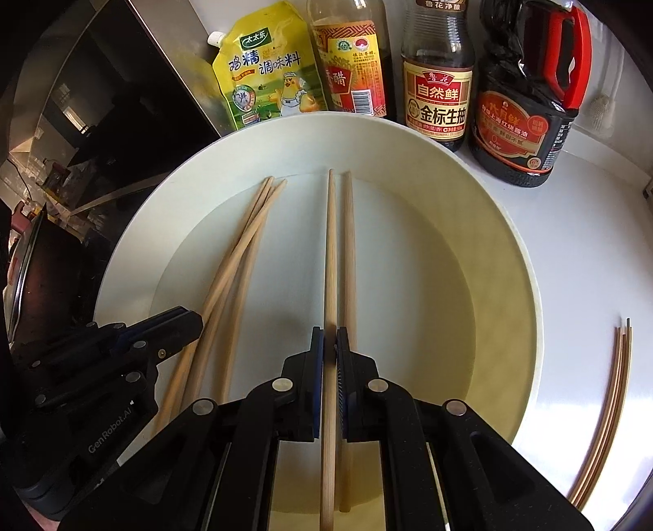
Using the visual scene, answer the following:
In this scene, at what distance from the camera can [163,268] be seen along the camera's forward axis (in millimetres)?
202

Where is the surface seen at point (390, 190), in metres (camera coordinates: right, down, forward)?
(0.046, -0.064, 0.172)

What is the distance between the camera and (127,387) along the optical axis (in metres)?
0.064

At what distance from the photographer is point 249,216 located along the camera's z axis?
0.636 ft

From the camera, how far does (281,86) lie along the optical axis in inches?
8.38

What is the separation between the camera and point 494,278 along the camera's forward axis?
10.6cm

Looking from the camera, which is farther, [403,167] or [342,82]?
[342,82]

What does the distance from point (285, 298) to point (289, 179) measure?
0.104 metres

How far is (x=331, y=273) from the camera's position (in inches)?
6.17

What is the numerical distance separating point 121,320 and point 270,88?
27.9 centimetres

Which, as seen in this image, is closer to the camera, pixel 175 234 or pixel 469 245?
pixel 469 245

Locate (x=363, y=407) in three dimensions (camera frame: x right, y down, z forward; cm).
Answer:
(1.1, 4.1, 7.2)

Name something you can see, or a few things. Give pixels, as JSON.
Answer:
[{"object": "bench", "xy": [591, 244]}]

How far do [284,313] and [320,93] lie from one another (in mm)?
230

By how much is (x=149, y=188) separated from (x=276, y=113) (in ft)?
0.862

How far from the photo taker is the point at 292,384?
7.6cm

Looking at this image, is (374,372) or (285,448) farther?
(285,448)

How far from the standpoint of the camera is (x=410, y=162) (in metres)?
0.137
